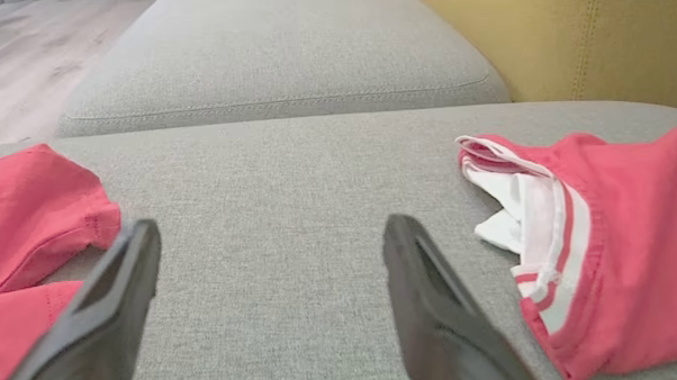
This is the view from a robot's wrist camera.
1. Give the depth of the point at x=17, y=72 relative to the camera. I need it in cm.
195.9 centimetres.
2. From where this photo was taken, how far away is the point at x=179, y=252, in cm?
28.0 centimetres.
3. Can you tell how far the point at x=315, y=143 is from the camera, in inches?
16.1 inches.
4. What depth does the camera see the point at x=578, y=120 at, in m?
0.458 metres.
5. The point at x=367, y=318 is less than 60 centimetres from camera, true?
Yes.
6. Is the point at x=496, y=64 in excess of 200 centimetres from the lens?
No.
